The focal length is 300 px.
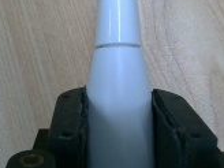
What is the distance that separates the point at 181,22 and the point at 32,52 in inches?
2.53

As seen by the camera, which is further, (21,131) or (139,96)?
(21,131)

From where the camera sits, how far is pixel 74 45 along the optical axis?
127 mm

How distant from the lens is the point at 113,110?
89mm

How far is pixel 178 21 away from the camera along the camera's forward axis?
0.126 metres

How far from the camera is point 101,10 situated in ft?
0.315

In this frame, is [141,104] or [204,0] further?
[204,0]

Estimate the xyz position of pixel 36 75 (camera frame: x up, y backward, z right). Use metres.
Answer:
(0.004, -0.126, -0.033)

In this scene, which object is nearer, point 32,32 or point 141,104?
point 141,104

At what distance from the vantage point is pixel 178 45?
0.125m

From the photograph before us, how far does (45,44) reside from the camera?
0.128 m

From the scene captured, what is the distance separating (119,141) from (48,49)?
5.9cm

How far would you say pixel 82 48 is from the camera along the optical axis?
12.7 cm

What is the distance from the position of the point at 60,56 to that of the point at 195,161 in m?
0.075

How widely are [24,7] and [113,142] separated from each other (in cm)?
7.7

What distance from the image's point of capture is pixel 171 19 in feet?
0.415

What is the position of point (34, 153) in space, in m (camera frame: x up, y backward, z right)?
(-0.017, -0.071, -0.019)

